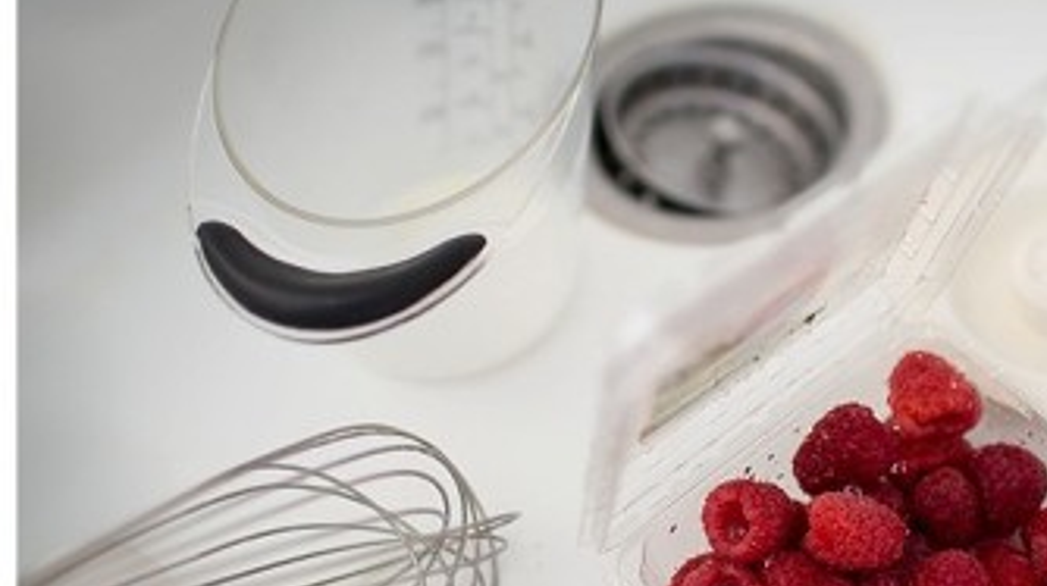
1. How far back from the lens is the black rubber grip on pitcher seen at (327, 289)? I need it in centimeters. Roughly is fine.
Seen from the camera, the black rubber grip on pitcher seen at (327, 289) lies at a depth of 53 centimeters.
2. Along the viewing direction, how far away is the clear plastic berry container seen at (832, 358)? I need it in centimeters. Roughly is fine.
Relative to the camera, the clear plastic berry container seen at (832, 358) sits at a depth of 56 centimeters.
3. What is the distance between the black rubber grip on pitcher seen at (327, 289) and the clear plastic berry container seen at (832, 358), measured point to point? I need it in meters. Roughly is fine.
Measured in 3D, the distance from the black rubber grip on pitcher seen at (327, 289) to the clear plastic berry container seen at (832, 358) is 0.13 meters.
